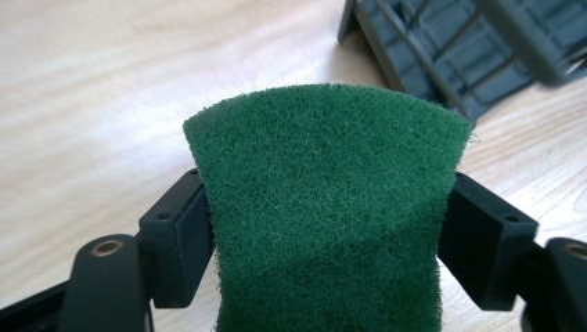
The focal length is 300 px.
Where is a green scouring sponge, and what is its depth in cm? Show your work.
Position in the image: (327, 159)
Endpoints: (211, 208), (445, 206)
Span in the image = √((445 - 211)² + (208 - 206)²) = 234 px
True span ≈ 5.9 cm
Depth = focal length × true span / span in the image = 300 × 5.9 / 234 = 7.6 cm
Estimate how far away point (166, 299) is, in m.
0.071
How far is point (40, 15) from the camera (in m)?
0.196
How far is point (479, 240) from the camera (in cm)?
7.2
